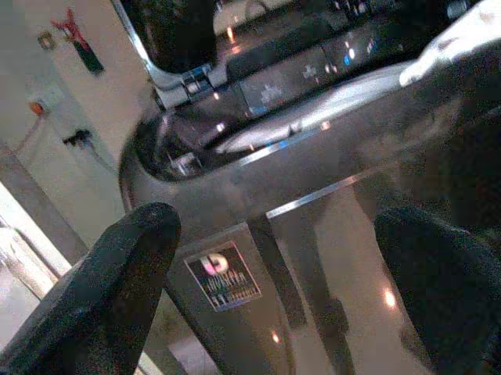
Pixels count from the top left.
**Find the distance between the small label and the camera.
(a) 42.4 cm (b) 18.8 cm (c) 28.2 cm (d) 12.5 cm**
c

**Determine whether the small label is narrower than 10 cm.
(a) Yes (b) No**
a

